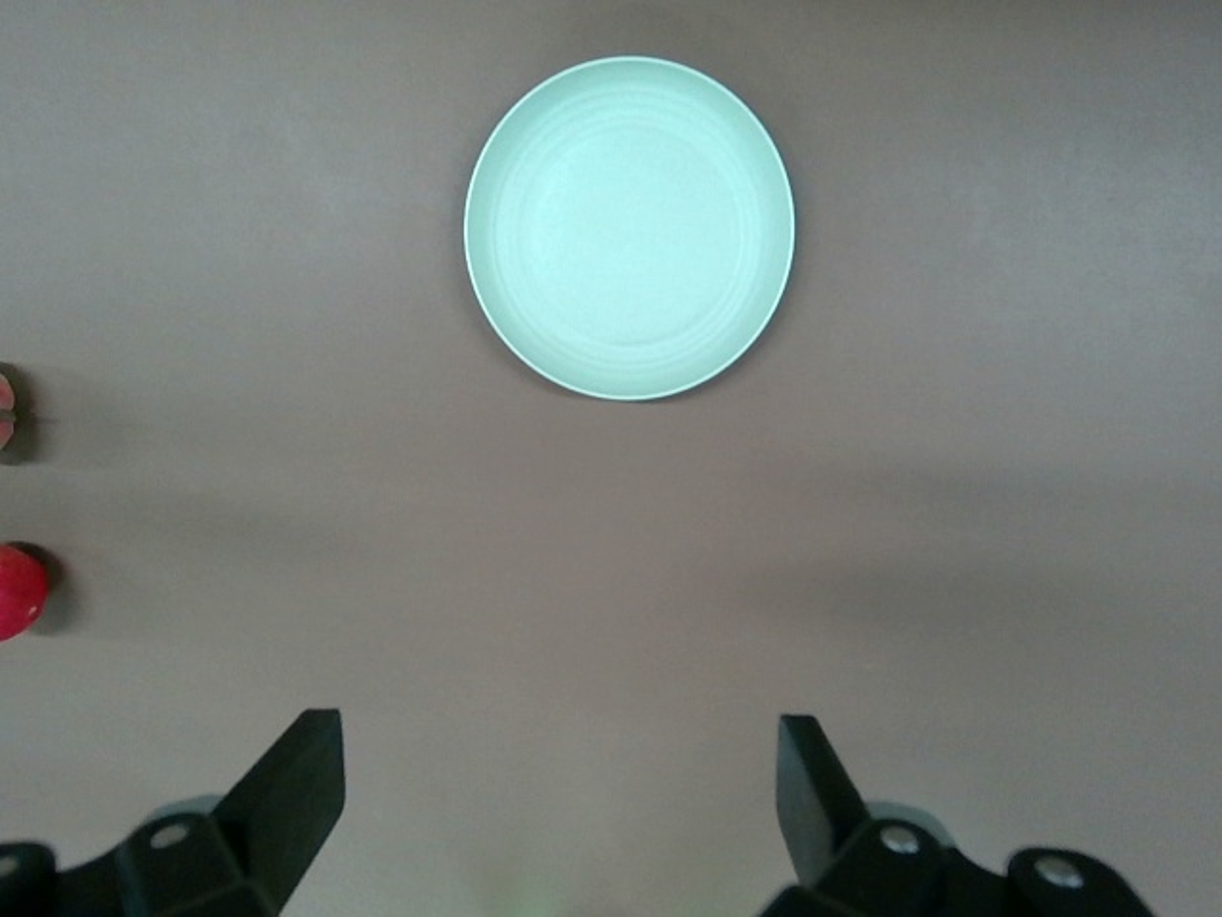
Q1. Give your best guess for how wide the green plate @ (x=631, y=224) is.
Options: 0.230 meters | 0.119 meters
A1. 0.230 meters

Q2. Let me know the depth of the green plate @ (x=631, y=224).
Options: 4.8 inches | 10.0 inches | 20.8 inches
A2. 20.8 inches

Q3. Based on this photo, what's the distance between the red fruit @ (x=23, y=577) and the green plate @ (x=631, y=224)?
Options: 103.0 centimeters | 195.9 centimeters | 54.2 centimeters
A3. 54.2 centimeters

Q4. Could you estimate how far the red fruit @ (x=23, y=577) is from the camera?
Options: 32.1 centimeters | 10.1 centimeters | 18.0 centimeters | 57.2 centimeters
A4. 57.2 centimeters

